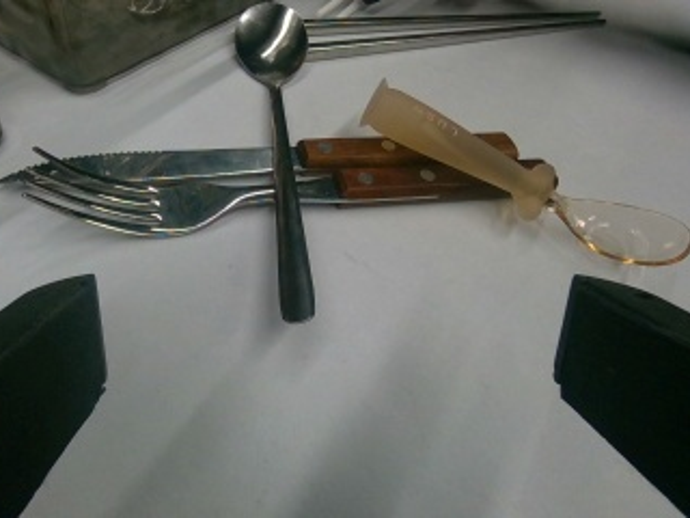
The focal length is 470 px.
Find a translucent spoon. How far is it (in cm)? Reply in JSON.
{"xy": [637, 236], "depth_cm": 17.4}
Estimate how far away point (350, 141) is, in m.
0.189
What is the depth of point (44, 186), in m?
0.161
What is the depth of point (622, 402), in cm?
7.1
